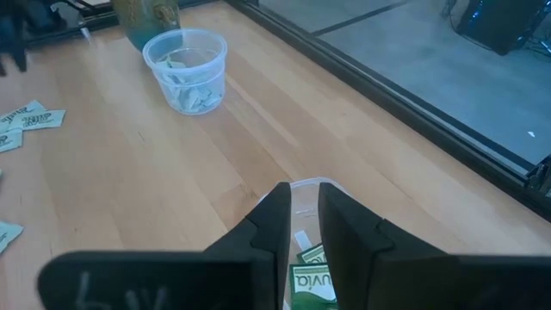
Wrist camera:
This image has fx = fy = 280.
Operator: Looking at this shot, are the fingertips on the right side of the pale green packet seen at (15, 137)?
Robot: Yes.
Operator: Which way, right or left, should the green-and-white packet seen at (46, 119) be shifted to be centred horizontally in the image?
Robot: Right.
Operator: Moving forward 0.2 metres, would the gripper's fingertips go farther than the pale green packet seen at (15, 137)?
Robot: No.
